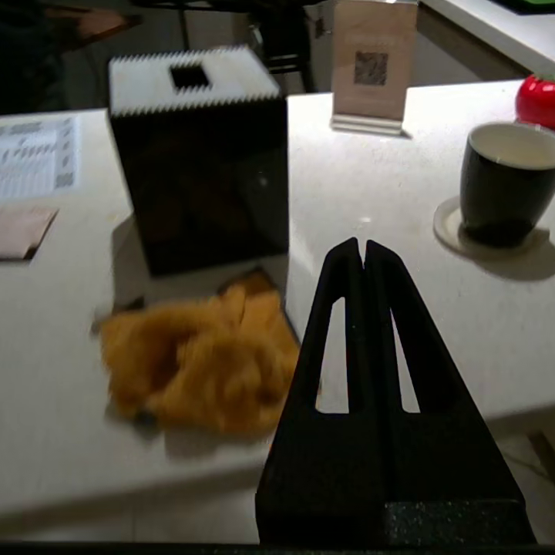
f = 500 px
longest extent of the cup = 4.7 in.
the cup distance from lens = 17.0 in.
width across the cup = 3.4 in.
